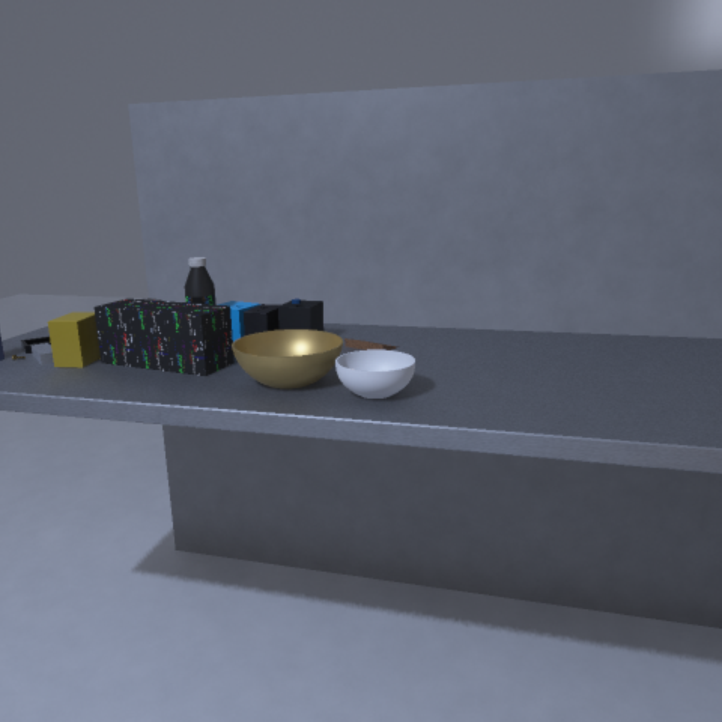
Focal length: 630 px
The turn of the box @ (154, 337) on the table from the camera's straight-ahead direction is 67°.
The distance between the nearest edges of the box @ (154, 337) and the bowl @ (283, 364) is 5.1 cm.
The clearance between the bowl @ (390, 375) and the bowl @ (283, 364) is 0.7 cm.
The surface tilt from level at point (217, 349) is 90°.
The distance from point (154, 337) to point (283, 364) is 26.6 cm.
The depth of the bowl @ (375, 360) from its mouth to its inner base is 4.4 cm.
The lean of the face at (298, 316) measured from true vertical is 0°.
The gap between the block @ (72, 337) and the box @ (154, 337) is 1.6 cm.
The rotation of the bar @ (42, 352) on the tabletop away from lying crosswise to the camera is 53°.
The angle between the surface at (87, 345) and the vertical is 1°.
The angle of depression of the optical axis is 16°.
